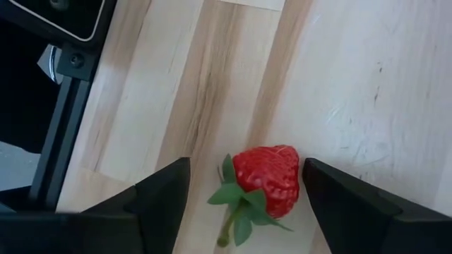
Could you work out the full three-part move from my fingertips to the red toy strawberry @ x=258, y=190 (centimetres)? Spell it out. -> zero centimetres to the right, zero centimetres down and two centimetres back
